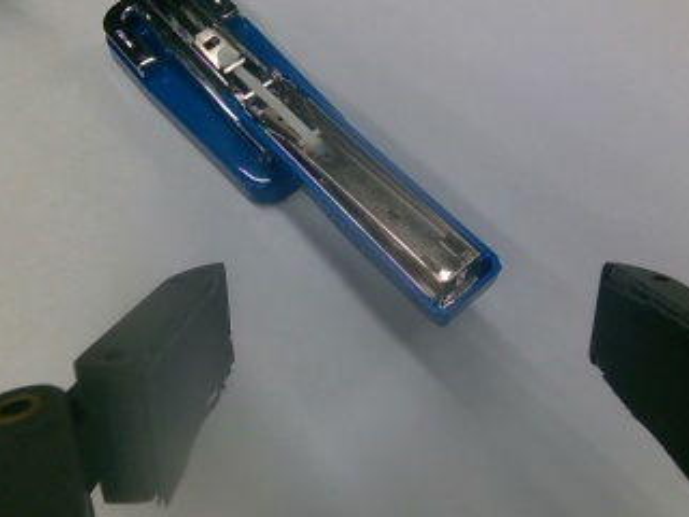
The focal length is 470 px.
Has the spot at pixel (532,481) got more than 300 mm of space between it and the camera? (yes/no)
No.

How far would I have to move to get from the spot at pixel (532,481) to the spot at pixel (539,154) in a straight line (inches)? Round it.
Roughly 5 in.

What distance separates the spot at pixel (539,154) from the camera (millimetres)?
The depth is 178 mm.

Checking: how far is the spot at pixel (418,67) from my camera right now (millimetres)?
It's 203 mm away.

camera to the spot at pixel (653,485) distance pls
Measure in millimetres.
128 mm or so.

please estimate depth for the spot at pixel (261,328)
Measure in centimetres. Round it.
Somewhere near 16 cm.

